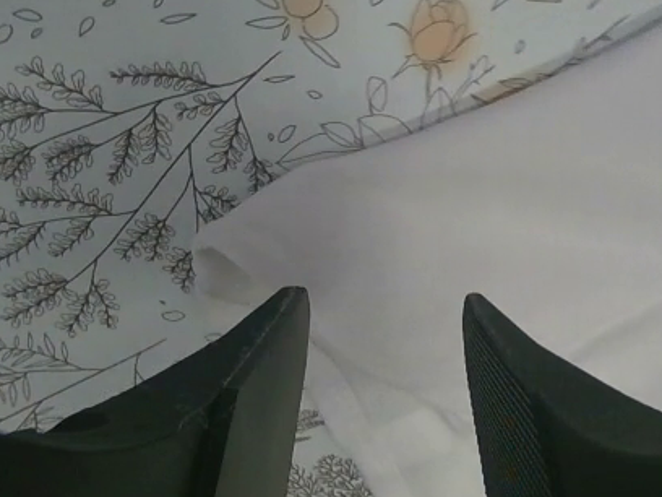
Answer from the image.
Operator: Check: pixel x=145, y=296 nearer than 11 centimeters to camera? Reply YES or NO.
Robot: NO
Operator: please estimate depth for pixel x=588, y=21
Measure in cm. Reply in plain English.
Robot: Pixel x=588, y=21 is at a depth of 17.5 centimeters.
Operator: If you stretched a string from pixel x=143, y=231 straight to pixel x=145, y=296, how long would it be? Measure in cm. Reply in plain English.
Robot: The distance from pixel x=143, y=231 to pixel x=145, y=296 is 2.3 centimeters.
